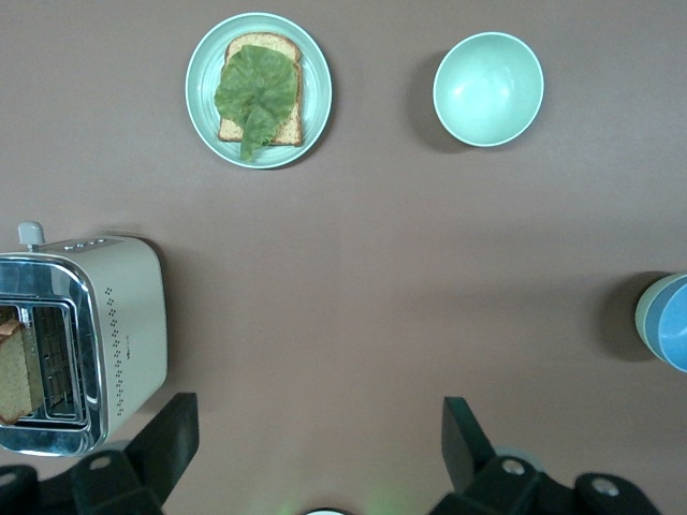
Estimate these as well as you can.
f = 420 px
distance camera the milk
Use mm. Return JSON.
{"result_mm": null}

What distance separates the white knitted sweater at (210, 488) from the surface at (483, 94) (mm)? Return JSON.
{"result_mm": null}

